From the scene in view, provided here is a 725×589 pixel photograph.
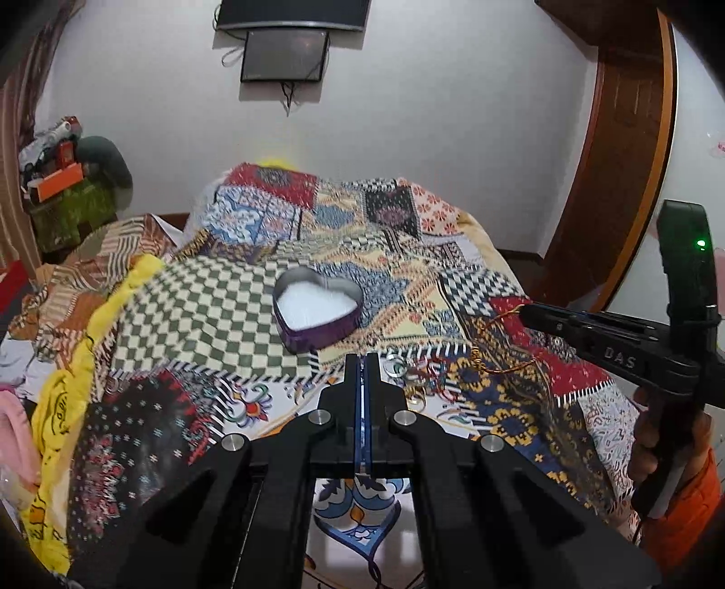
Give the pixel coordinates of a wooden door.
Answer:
[621, 136]

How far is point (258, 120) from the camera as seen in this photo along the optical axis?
3.706 feet

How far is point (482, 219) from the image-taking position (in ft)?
5.775

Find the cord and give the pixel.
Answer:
(498, 371)

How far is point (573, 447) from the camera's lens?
162mm

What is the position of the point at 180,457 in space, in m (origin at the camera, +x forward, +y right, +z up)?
(0.144, -0.133, -0.120)

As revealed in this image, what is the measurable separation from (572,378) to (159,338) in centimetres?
48.1

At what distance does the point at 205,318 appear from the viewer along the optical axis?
0.266 m

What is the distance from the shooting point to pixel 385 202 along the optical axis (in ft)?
2.533

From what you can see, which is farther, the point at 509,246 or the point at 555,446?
the point at 509,246

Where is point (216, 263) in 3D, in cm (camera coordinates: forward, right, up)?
(33.3, -19.4, 3.9)

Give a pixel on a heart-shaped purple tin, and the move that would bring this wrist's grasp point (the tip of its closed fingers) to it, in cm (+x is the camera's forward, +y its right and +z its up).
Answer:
[317, 308], offset (16.1, -4.8, 1.8)

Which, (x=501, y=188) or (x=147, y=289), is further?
(x=501, y=188)

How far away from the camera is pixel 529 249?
2013mm

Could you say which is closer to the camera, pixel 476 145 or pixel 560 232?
pixel 476 145

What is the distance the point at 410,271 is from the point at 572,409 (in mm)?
280

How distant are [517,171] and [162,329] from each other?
6.590 ft

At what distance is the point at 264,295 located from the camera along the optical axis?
0.319m

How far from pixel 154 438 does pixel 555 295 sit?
7.249ft

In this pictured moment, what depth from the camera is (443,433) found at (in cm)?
7.0
